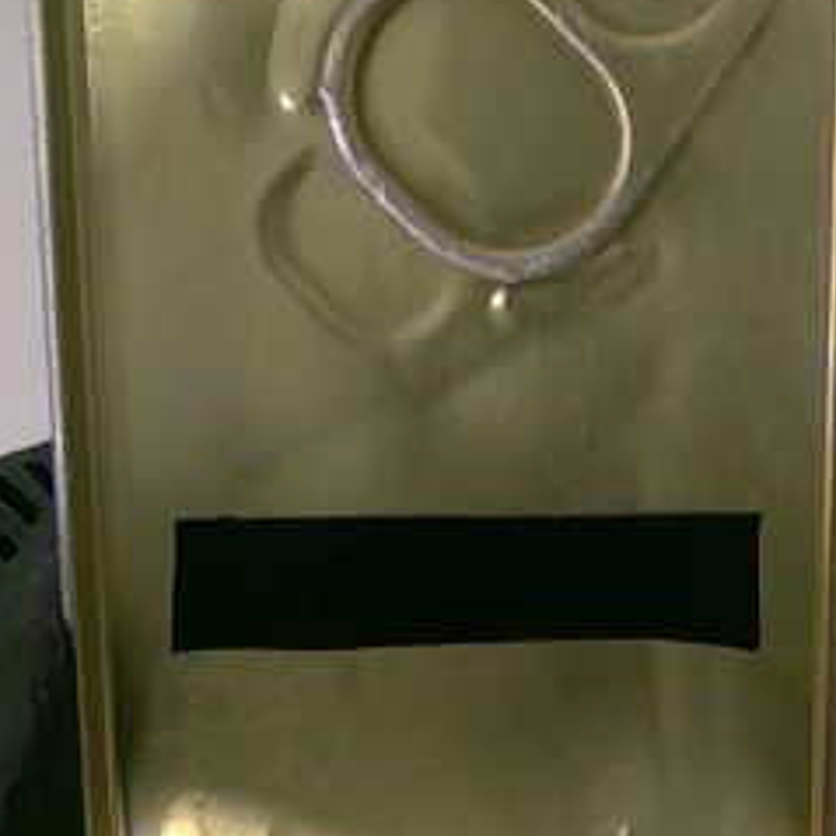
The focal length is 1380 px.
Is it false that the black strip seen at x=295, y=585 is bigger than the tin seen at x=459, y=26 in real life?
yes
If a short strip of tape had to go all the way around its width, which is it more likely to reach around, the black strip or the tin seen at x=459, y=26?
the black strip
